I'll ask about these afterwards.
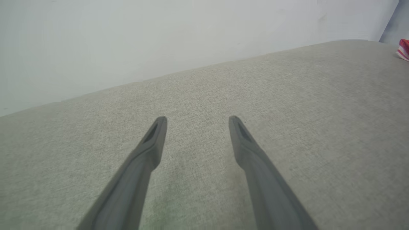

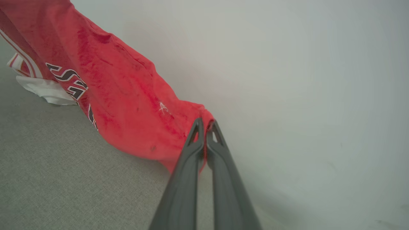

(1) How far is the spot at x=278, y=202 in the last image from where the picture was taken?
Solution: Its depth is about 46.1cm.
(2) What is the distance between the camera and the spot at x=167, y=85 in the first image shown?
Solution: I'd estimate 27.5cm.
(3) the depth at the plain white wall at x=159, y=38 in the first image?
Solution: It's 46.3cm away.
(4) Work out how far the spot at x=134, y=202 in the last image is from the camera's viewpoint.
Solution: The depth is 22.4cm.
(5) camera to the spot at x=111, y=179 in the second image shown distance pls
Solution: Maybe 23.5cm.
